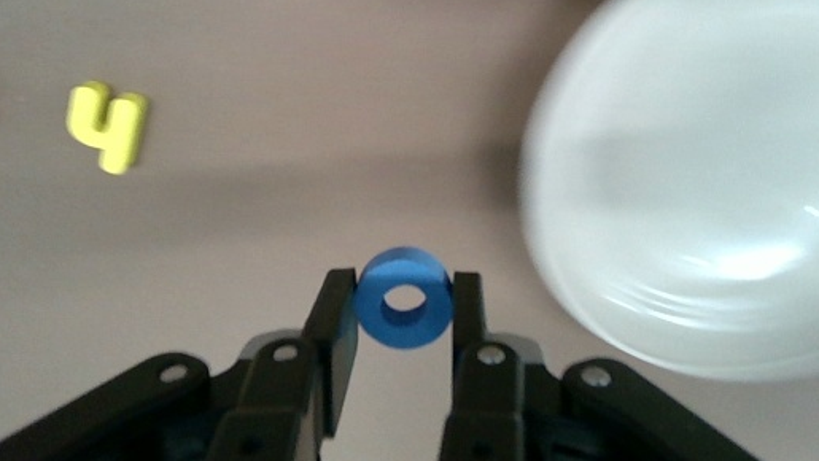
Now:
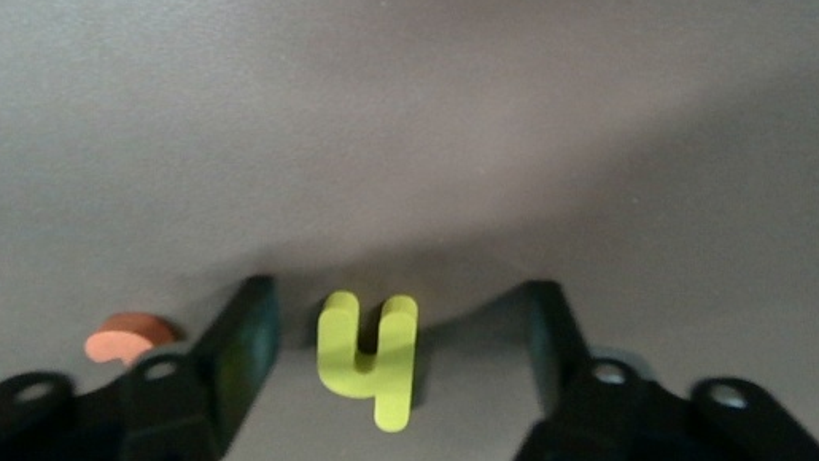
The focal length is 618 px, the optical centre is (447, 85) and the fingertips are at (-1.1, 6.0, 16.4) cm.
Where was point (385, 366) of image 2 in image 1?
[115, 133]
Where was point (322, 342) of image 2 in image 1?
[71, 105]
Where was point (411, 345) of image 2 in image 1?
[136, 125]
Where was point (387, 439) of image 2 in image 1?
[106, 178]
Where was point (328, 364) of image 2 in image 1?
[73, 120]
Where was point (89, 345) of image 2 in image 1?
out of view
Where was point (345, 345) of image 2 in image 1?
[88, 111]
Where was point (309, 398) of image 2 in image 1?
[55, 136]
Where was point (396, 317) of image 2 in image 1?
[128, 104]
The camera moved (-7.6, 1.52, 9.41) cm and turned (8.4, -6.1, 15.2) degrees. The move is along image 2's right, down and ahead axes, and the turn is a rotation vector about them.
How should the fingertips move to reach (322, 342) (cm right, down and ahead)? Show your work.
In image 1: (71, 105)
Lens distortion: small
Without the rotation = (71, 105) rotated by (-8.4, 6.1, -15.2) degrees = (176, 279)
Disparity in x = 176 − 322 = -146 px
Pixels from centre = 176 − 447 = -271 px
Depth = (focal length × move right − pixels from centre × move ahead) / disparity = (618 × (-7.6) − (-271) × 9.41) / (-146) = (-4696.8 − (-2550.11)) / (-146) = -2146.69 / (-146) = 14.7 cm
Right of the camera = (x − centre x) × depth / focal length = (322 − 447) × 14.7 / 618 = -3.0 cm
Down from the camera = (y − centre y) × depth / focal length = (342 − 85) × 14.7 / 618 = 6.1 cm
From the fingertips = (right, down, depth) − fingertips = (-3.0, 6.1, 14.7) − (-1.1, 6.0, 16.4) = (-1.9, 0.1, -1.7) cm
Between the fingers? yes
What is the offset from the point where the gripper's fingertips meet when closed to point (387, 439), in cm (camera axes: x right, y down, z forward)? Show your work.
In image 1: (106, 178)
Lens distortion: small
Without the rotation = (106, 178) rotated by (-8.4, 6.1, -15.2) degrees = (222, 344)
Disparity in x = 222 − 387 = -165 px
Pixels from centre = 222 − 447 = -225 px
Depth = (focal length × move right − pixels from centre × move ahead) / disparity = (618 × (-7.6) − (-225) × 9.41) / (-165) = (-4696.8 − (-2117.25)) / (-165) = -2579.55 / (-165) = 15.6 cm
Right of the camera ≈ -1.5 cm
Down from the camera ≈ 9.1 cm
From the fingertips = (right, down, depth) − fingertips = (-1.5, 9.1, 15.6) − (-1.1, 6.0, 16.4) = (-0.4, 3.1, -0.8) cm
Between the fingers? no
